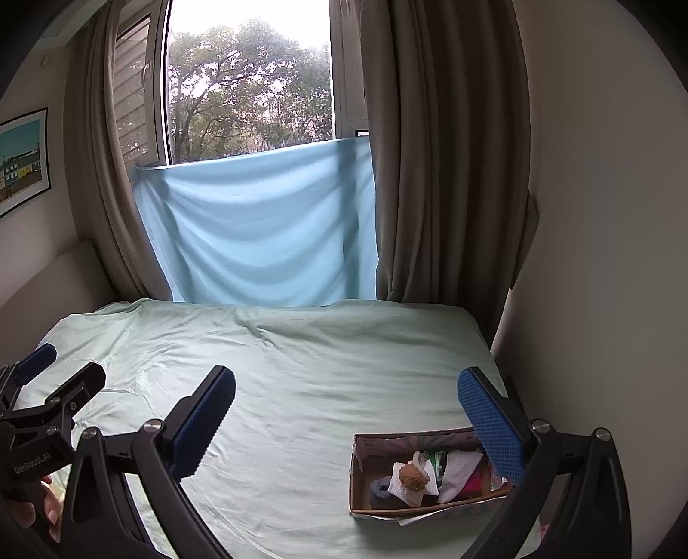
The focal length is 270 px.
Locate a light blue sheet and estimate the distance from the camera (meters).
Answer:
(262, 232), 0.980 meters

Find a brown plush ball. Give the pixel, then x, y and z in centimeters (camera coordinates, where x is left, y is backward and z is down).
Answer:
[413, 475], at (-11.1, -33.8, 29.5)

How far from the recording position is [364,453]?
1.455 ft

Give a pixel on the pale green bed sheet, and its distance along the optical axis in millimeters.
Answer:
(310,379), 648 millimeters

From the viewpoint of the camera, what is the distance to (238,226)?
3.184 feet

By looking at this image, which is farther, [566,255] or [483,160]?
[483,160]

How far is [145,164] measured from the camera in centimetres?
87.0

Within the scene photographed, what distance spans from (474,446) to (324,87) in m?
1.197

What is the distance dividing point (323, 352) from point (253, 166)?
0.707 m

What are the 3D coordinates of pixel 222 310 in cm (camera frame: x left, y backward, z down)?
(45.9, -91.5, 7.0)

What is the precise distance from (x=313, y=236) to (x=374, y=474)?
816 millimetres

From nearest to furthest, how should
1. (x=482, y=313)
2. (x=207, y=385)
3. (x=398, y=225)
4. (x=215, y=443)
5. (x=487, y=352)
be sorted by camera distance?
(x=207, y=385) < (x=215, y=443) < (x=487, y=352) < (x=398, y=225) < (x=482, y=313)

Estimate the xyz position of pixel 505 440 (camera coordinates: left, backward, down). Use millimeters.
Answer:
(-57, -70, 53)

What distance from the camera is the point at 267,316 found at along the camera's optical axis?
2.734 feet

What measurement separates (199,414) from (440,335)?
0.732 metres

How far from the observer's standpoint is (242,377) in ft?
2.144

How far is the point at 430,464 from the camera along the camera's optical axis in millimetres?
391

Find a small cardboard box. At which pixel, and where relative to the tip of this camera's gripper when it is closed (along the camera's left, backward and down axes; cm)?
(359, 486), offset (-2.6, -25.7, 31.8)

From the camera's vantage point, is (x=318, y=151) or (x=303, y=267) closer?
(x=318, y=151)

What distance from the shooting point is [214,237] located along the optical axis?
996 millimetres

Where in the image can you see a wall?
(602,257)

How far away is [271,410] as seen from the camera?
56.9 centimetres
